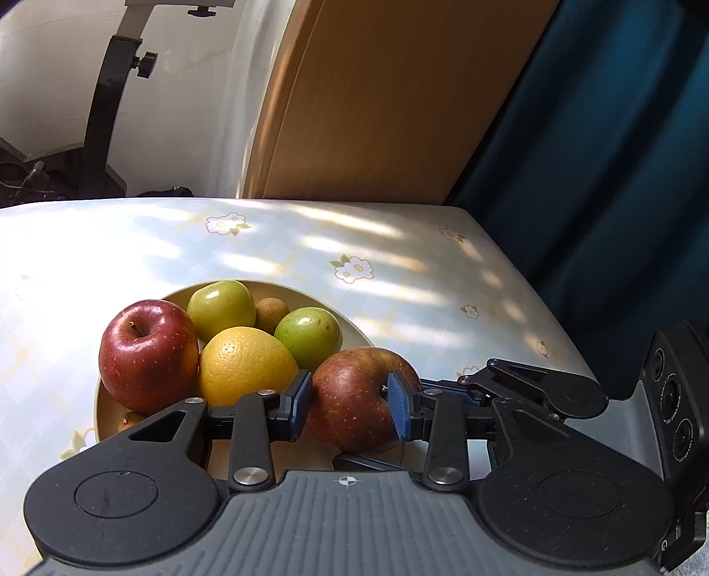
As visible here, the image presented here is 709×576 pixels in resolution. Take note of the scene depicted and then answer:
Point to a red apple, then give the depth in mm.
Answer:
[148, 355], 141 mm

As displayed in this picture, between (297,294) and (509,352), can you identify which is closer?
(297,294)

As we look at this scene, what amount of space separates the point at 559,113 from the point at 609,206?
162 mm

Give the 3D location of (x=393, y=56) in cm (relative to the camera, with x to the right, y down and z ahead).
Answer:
(5.1, -27.1, 29.5)

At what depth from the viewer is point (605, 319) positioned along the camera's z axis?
0.408m

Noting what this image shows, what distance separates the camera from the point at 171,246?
270 millimetres

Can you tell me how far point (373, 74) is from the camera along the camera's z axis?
0.308 metres

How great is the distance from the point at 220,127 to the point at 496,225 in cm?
71.6

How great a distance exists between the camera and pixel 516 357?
330 mm

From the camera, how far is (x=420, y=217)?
460mm

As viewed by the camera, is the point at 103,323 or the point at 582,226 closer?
the point at 103,323

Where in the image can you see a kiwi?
(271, 313)

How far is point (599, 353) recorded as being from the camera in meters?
0.423

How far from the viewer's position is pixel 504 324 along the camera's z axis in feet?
1.182

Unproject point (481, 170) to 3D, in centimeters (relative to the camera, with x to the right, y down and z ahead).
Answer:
(22.1, -21.4, 48.9)

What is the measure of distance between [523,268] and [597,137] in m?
0.265

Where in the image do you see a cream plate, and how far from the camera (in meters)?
[352, 329], 0.246 meters

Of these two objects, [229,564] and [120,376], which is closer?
[229,564]

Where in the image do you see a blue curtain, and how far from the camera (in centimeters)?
(598, 154), 35.4 centimeters

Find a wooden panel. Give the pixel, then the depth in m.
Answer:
(376, 97), 0.336 m

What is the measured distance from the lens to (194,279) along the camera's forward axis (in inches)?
10.09

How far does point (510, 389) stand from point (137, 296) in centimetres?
27.6

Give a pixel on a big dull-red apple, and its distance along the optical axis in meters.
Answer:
(350, 398), 0.146 meters
